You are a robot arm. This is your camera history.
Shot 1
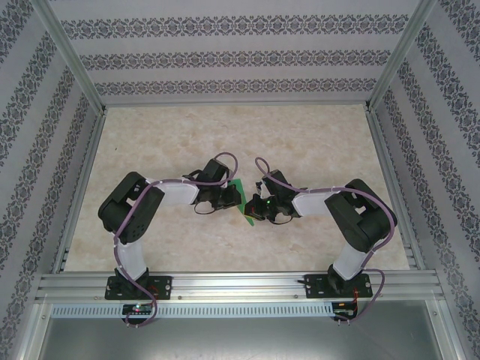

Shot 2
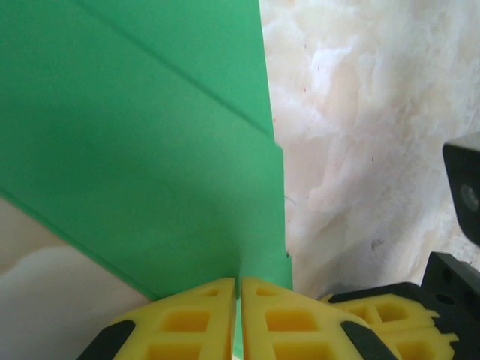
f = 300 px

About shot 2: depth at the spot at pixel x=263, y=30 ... 7.7 cm
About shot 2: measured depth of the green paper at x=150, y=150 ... 6.7 cm
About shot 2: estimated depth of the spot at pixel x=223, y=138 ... 7.8 cm
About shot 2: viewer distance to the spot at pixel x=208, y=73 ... 7.0 cm
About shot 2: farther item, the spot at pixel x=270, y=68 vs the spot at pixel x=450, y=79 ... The spot at pixel x=450, y=79
